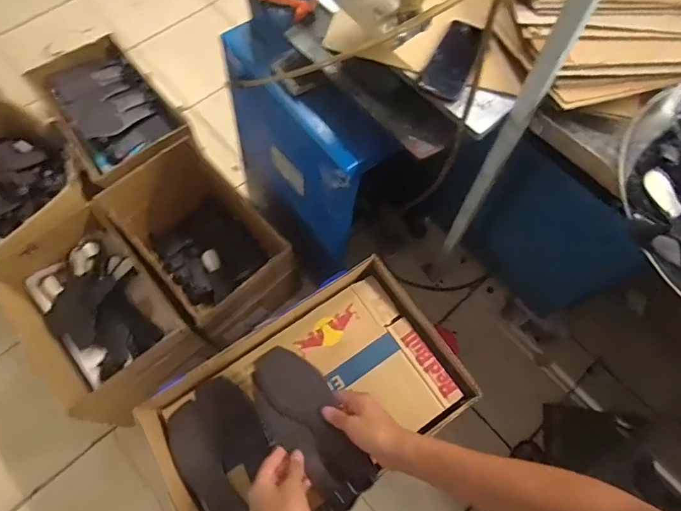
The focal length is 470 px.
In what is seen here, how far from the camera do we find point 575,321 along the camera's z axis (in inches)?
57.86

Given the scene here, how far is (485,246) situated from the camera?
1.49m

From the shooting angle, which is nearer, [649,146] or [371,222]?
[649,146]

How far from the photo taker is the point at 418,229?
1.52 meters

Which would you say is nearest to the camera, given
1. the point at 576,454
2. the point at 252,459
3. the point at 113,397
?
the point at 252,459

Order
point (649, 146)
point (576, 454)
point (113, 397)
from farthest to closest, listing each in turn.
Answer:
point (576, 454) > point (113, 397) > point (649, 146)

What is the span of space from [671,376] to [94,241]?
1.66 metres

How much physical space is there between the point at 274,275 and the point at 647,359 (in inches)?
44.11

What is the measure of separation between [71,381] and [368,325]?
84.9cm

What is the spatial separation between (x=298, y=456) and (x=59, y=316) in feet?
3.17

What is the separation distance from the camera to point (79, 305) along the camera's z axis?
130.2cm

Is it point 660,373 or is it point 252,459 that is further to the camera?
point 660,373

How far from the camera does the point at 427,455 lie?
0.53 meters

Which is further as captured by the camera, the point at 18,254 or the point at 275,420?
the point at 18,254

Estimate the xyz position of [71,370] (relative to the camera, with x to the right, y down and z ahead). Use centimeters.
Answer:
(-68.6, 29.3, 122.5)

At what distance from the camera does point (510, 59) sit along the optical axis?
0.75m

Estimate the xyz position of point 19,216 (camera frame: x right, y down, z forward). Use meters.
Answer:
(-0.980, -0.121, 1.449)

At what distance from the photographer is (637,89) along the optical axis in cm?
67.2

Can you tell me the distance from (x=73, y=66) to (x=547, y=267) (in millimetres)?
1599

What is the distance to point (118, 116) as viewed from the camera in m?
1.37

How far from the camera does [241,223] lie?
4.725 feet

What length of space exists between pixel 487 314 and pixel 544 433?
14.78 inches

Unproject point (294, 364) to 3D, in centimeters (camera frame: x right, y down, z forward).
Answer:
(-6.8, 16.1, 70.2)
